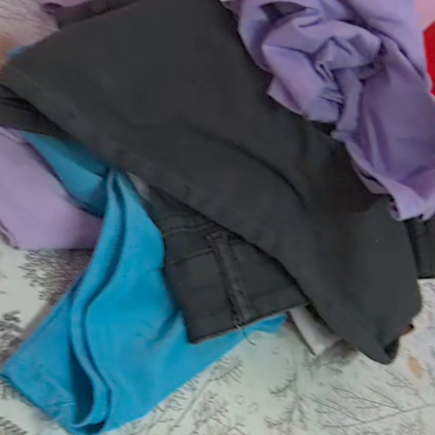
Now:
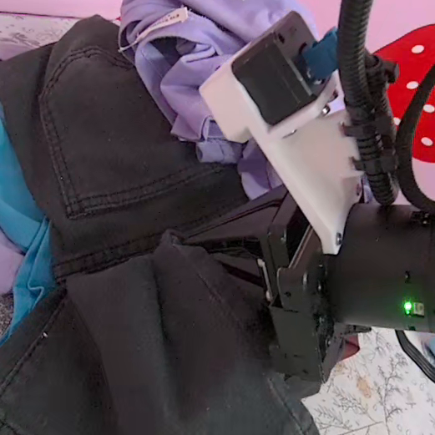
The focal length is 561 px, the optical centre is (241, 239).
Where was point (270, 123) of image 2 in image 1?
moved
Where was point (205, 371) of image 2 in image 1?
moved
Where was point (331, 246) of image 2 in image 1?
moved
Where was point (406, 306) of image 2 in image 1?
moved
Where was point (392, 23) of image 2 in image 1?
out of view
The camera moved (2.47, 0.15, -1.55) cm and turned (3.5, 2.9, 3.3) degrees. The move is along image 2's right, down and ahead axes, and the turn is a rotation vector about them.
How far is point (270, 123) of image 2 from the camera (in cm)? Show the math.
In image 1: it moved, so can't triangulate
Depth by eye ~ 21.8 cm
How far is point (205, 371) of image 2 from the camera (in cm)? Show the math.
In image 1: it moved, so can't triangulate
Depth by eye ~ 28.5 cm
